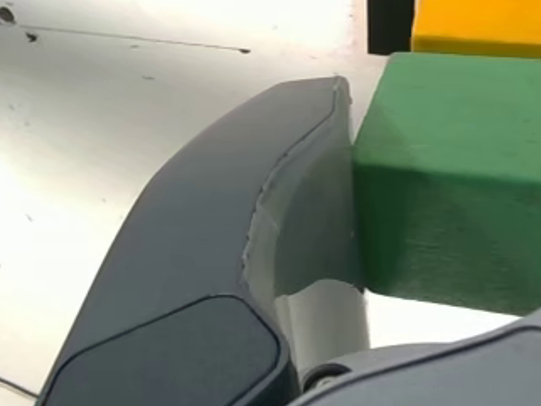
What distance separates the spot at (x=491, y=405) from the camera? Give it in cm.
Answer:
roughly 5.7 cm
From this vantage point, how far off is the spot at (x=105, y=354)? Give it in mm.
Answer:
roughly 76 mm
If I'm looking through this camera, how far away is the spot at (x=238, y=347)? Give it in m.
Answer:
roughly 0.072 m
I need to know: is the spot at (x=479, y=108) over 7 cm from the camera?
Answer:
yes
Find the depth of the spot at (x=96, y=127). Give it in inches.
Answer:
roughly 13.3 in
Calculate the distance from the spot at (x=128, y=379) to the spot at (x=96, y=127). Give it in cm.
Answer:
roughly 28.0 cm
